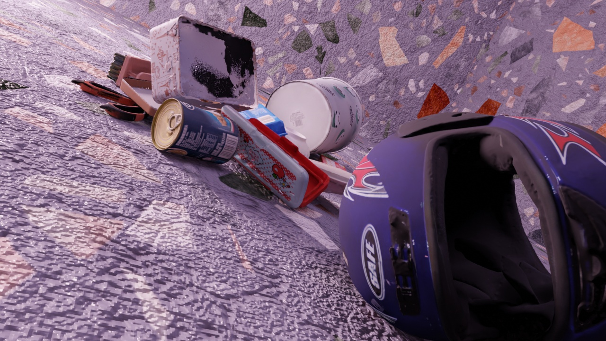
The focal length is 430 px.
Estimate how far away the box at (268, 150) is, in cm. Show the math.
Edge pixels: (221, 108), (321, 192)
Physical span ≈ 21.3 cm
Span in the image = √((321 - 221)² + (192 - 108)²) = 131 px
Distance = focal length · physical span / span in the image = 430 · 21.3 / 131 = 69.9 cm
